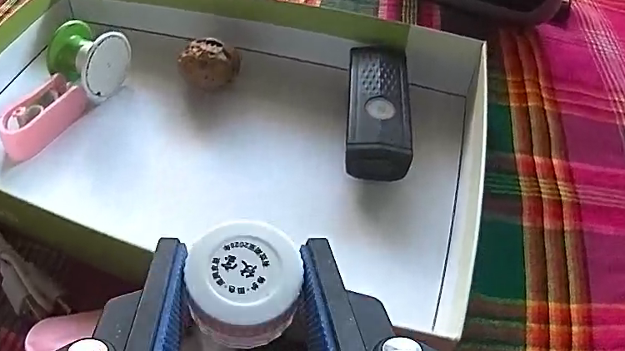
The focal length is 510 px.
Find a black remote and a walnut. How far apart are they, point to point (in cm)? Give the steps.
Black remote: pixel (377, 72), depth ≈ 22.1 cm
Walnut: pixel (206, 65), depth ≈ 23.6 cm
Gap in the image plane ≈ 7.6 cm
Depth gap = 23.6 - 22.1 = 1.5 cm
Distance = √(gap in the image plane² + depth gap²) = √(7.6² + 1.5²) = 7.7 cm
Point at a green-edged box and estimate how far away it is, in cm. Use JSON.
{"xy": [164, 158], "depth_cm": 22.5}
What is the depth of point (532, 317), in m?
0.160
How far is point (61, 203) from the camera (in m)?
0.210
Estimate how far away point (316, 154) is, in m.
0.221
